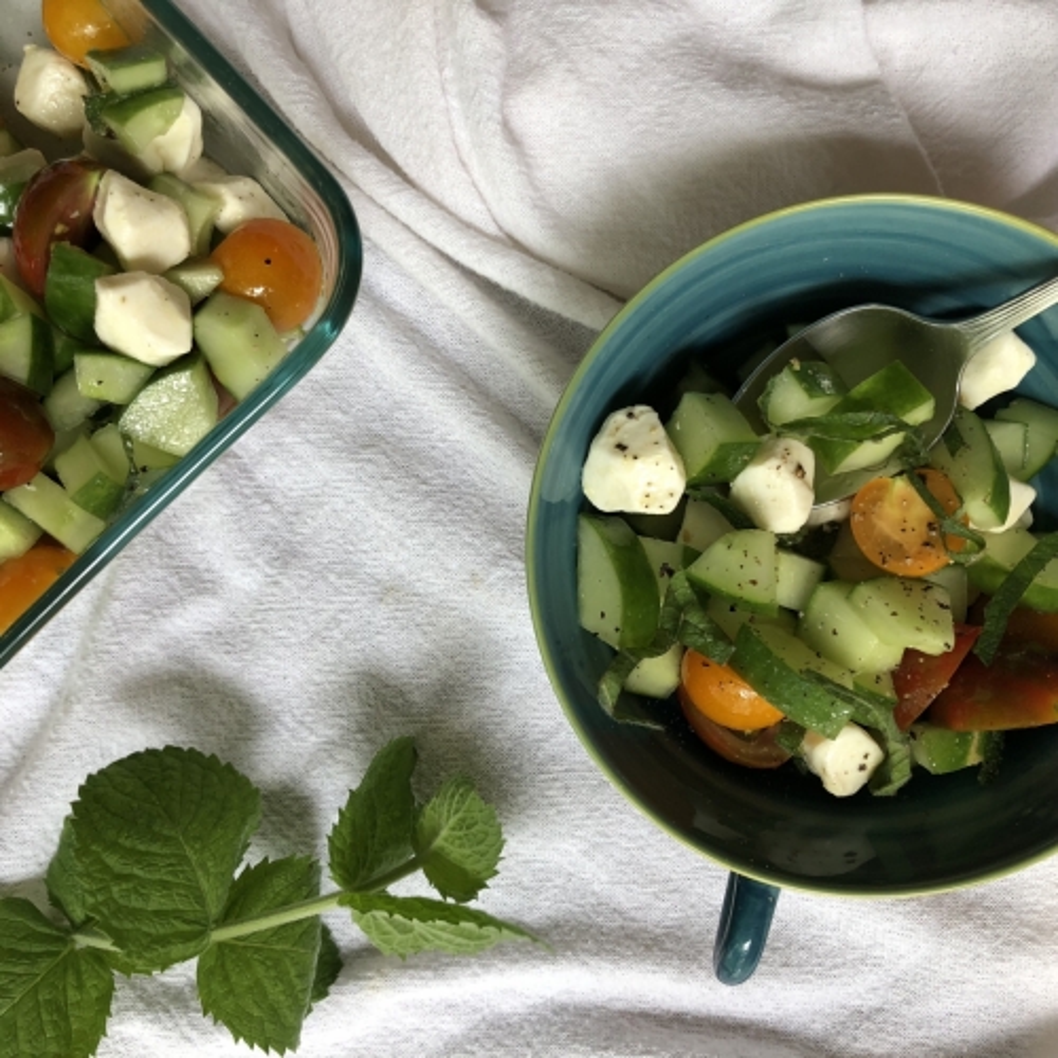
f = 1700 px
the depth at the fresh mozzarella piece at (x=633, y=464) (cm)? 32.4
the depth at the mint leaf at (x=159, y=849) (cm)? 36.7
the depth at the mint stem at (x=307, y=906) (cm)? 37.5
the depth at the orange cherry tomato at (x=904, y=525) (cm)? 33.6
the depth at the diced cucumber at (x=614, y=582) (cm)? 33.1
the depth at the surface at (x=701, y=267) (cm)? 32.6
